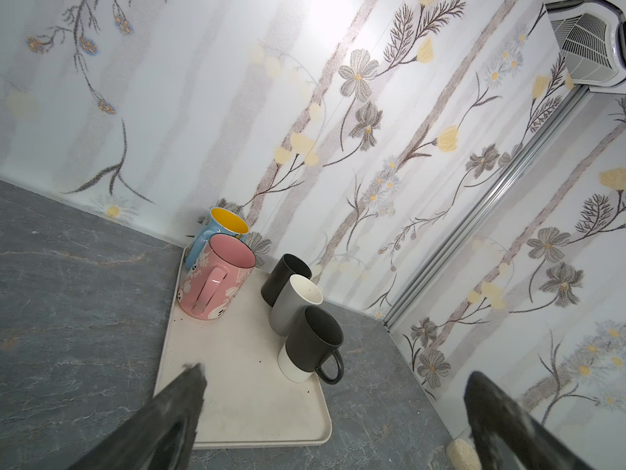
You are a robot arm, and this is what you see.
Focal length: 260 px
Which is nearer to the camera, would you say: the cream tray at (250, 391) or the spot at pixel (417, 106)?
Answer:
cream tray at (250, 391)
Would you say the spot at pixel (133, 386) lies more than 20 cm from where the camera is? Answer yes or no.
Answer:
Yes
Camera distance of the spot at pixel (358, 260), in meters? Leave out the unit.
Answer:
0.834
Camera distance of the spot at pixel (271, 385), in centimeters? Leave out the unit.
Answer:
43.9
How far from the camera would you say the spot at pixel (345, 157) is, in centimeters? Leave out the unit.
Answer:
66.5
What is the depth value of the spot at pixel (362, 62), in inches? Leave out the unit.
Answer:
22.5
